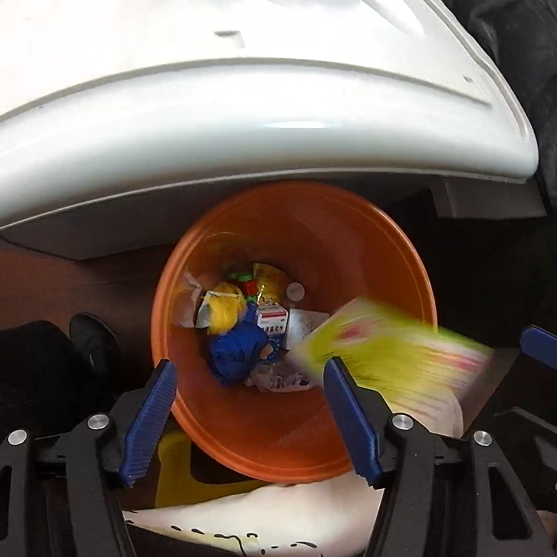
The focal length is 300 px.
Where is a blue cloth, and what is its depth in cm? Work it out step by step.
Location: (234, 352)
Endpoints: (213, 372), (261, 328)
Span in pixels = √((261 − 213)² + (372 − 328)²) = 65 px
Physical span ≈ 8.7 cm
Distance = focal length × physical span ÷ span in pixels = 300 × 8.7 ÷ 65 = 40.2 cm
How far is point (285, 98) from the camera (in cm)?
13.1
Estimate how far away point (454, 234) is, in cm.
31.9
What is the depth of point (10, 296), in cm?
45.0
